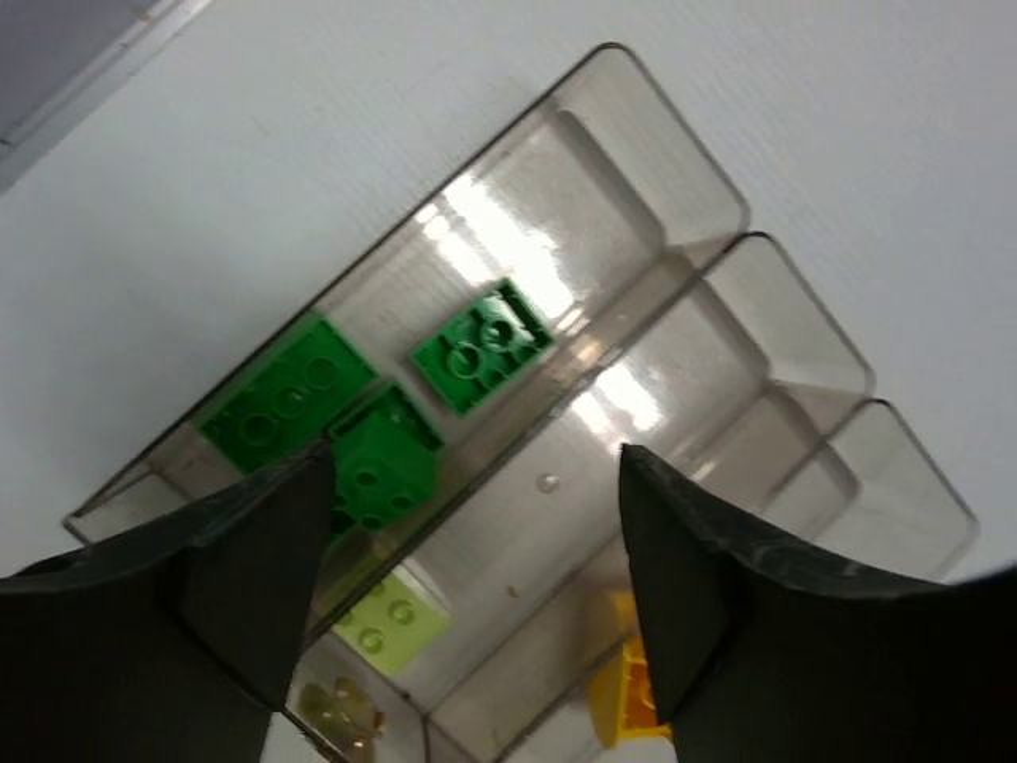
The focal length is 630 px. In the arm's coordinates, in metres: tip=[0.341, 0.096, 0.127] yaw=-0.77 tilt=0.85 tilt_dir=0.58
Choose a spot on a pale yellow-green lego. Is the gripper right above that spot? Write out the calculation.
Pale yellow-green lego: pixel (390, 622)
Going straight down, the gripper lands at: (429, 418)
Offset right in the picture ~ -0.015 m
Offset up in the picture ~ -0.080 m
Picture right, in the arm's axes = (cos(yaw), sin(yaw)) = (cos(-0.77), sin(-0.77)) = (0.718, -0.696)
Picture up, in the arm's axes = (-sin(yaw), cos(yaw)) = (0.696, 0.718)
Move = offset right * picture right + offset up * picture up = -0.015 * (0.718, -0.696) + (-0.080) * (0.696, 0.718) = (-0.066, -0.047) m
Target = tip + move = (0.341, 0.096) + (-0.066, -0.047) = (0.275, 0.049) m
Distance to move = sqrt((-0.066)**2 + (-0.047)**2) = 0.081 m
Lined up (within 0.02 m)? 0.081 >= 0.02, so no
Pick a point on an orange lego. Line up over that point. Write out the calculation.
Orange lego: pixel (623, 700)
Going straight down, the gripper lands at: (429, 418)
Offset right in the picture ~ 0.073 m
Offset up in the picture ~ -0.111 m
Picture right, in the arm's axes = (cos(yaw), sin(yaw)) = (cos(-0.77), sin(-0.77)) = (0.718, -0.696)
Picture up, in the arm's axes = (-sin(yaw), cos(yaw)) = (0.696, 0.718)
Move = offset right * picture right + offset up * picture up = 0.073 * (0.718, -0.696) + (-0.111) * (0.696, 0.718) = (-0.025, -0.131) m
Target = tip + move = (0.341, 0.096) + (-0.025, -0.131) = (0.316, -0.035) m
Distance to move = sqrt((-0.025)**2 + (-0.131)**2) = 0.133 m
Lined up already (within 0.02 m)? 0.133 >= 0.02, so no
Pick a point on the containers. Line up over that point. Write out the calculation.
Containers: pixel (699, 191)
Going straight down, the gripper lands at: (429, 418)
Offset right in the picture ~ 0.120 m
Offset up in the picture ~ 0.094 m
Picture right, in the arm's axes = (cos(yaw), sin(yaw)) = (cos(-0.77), sin(-0.77)) = (0.718, -0.696)
Picture up, in the arm's axes = (-sin(yaw), cos(yaw)) = (0.696, 0.718)
Move = offset right * picture right + offset up * picture up = 0.120 * (0.718, -0.696) + 0.094 * (0.696, 0.718) = (0.152, -0.016) m
Target = tip + move = (0.341, 0.096) + (0.152, -0.016) = (0.493, 0.080) m
Distance to move = sqrt(0.152**2 + (-0.016)**2) = 0.153 m
Lined up already (within 0.02 m)? 0.153 >= 0.02, so no
